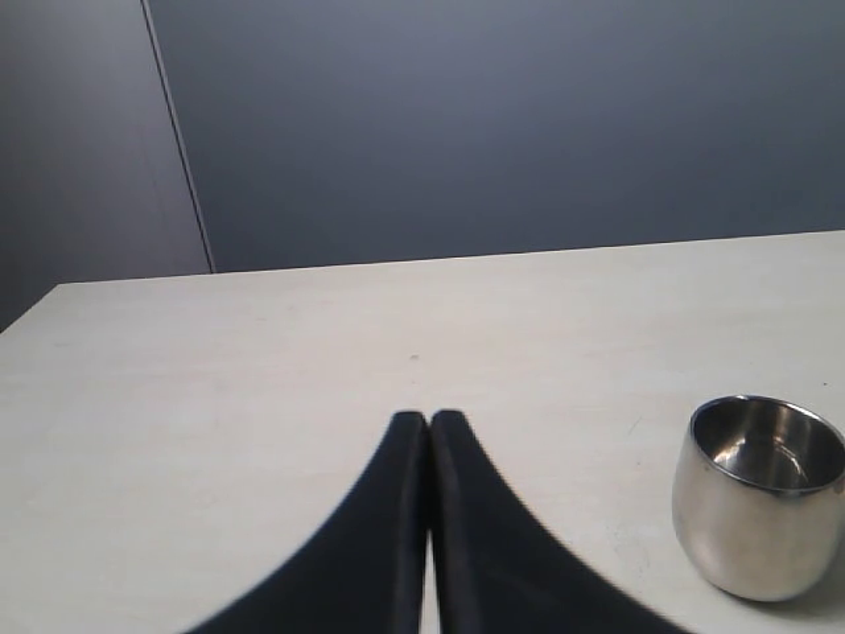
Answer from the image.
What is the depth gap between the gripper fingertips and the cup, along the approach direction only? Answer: approximately 14.6 cm
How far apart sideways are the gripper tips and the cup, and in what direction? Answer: right 15.5 cm
